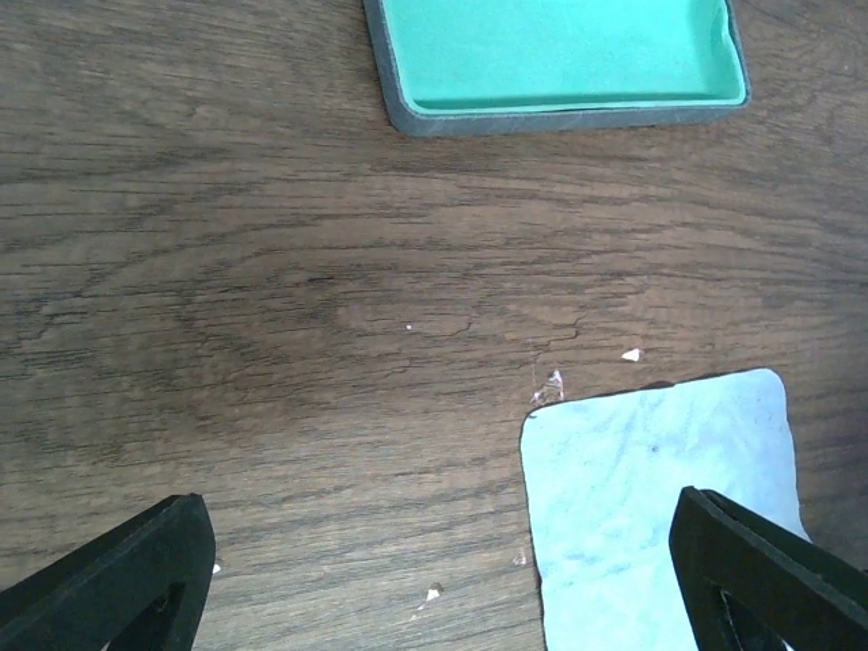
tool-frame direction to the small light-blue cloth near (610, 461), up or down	down
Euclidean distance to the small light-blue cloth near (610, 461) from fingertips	0.128m
